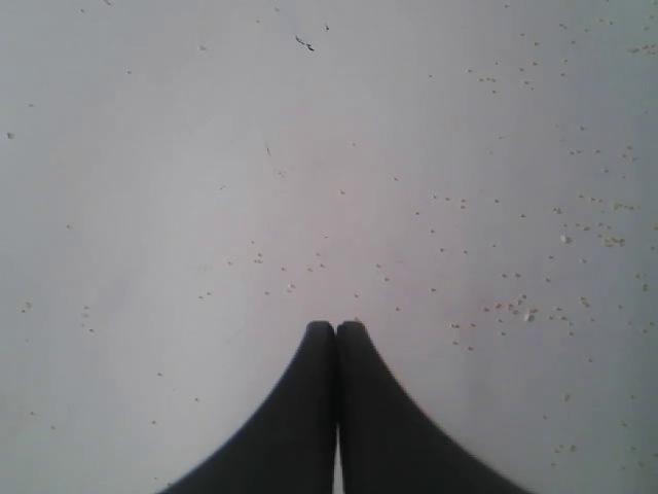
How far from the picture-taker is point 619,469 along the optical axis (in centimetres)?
27.5

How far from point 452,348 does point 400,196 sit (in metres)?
0.092

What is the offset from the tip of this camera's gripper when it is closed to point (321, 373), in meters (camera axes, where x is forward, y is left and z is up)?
(-0.029, 0.003, 0.005)

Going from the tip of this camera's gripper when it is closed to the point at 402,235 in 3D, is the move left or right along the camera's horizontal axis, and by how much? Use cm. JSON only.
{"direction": "right", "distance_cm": 4.2}

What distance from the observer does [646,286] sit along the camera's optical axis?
0.284m

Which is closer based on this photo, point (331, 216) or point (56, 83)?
point (331, 216)

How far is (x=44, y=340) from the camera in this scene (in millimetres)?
304

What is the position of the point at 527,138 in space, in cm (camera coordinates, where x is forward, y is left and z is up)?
(29.7, -11.7, 5.0)

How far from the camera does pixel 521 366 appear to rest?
28.3cm

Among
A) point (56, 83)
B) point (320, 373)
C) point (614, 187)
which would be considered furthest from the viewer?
point (56, 83)

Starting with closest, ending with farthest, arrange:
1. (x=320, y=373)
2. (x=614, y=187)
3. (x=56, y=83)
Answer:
(x=320, y=373) < (x=614, y=187) < (x=56, y=83)

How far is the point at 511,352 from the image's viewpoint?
285 mm

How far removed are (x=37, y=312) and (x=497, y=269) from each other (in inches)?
10.71

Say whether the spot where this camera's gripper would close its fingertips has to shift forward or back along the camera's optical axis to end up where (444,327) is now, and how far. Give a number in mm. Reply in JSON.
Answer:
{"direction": "forward", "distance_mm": 169}

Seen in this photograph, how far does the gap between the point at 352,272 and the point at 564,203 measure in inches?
5.03

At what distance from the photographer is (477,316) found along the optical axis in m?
0.288

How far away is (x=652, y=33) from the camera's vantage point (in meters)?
0.299

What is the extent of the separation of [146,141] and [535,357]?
0.854 feet

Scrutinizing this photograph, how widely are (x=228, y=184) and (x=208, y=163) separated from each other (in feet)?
0.061

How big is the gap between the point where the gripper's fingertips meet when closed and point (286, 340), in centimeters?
18.0

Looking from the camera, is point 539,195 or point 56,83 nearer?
point 539,195

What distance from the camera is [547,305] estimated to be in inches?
11.26

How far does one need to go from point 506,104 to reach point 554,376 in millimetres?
157

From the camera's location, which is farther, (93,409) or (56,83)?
(56,83)

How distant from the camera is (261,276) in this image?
0.299 m

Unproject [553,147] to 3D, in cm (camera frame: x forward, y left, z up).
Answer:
(29.6, -13.1, 4.4)

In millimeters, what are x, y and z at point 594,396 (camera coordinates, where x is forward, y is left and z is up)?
(279, -146, -94)
